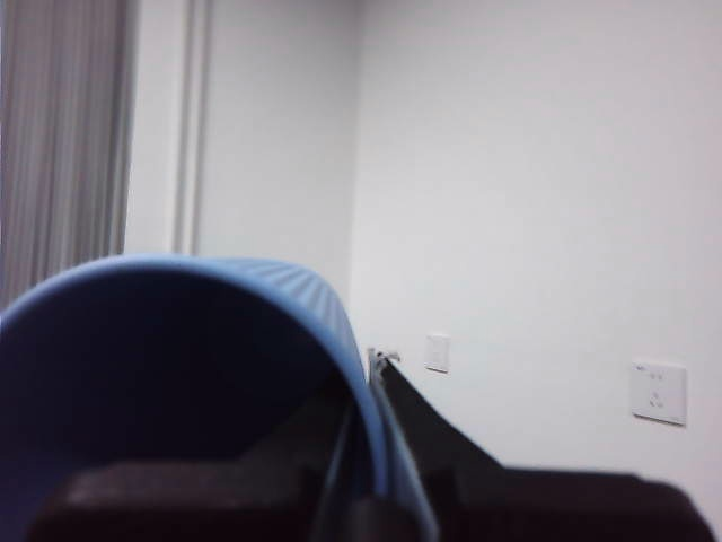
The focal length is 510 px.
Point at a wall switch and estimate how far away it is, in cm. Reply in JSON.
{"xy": [658, 388], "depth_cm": 90.4}
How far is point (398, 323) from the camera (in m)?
1.447
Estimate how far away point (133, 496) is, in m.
0.054
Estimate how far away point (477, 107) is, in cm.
125.1
